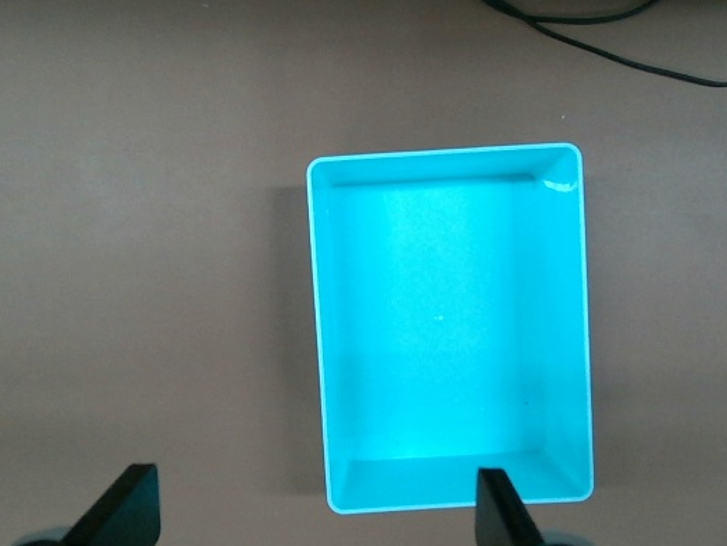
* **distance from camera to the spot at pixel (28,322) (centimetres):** 58.0
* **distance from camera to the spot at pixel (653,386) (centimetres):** 57.7
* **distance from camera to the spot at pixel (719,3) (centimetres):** 56.6
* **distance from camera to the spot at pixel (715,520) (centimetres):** 58.1
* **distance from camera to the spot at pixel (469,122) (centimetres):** 57.1
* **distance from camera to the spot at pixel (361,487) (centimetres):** 52.3
